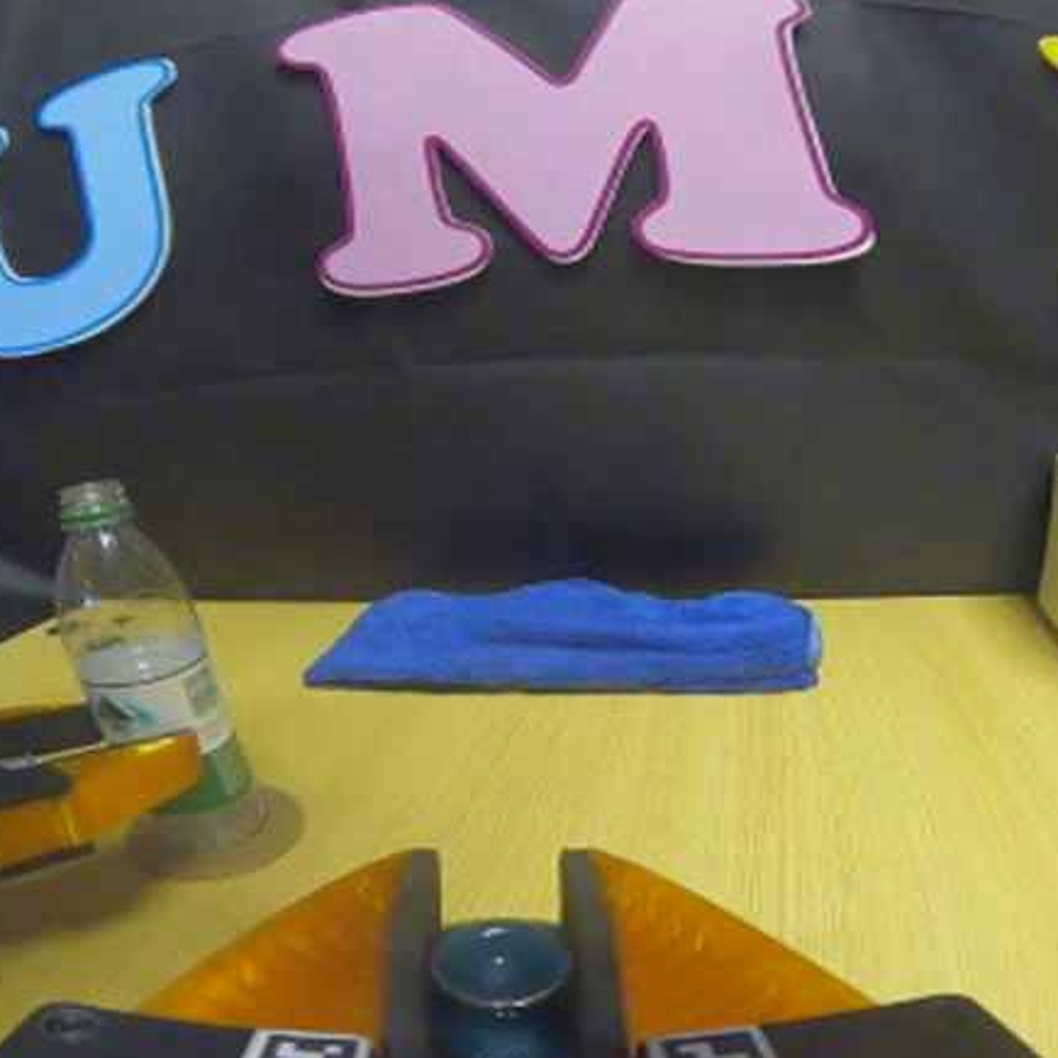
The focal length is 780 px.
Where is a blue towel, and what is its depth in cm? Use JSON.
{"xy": [571, 637], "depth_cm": 53.0}
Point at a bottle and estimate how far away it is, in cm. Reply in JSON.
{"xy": [127, 613], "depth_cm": 30.4}
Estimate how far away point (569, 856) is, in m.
0.139
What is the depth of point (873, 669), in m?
0.474
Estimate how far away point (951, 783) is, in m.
0.344
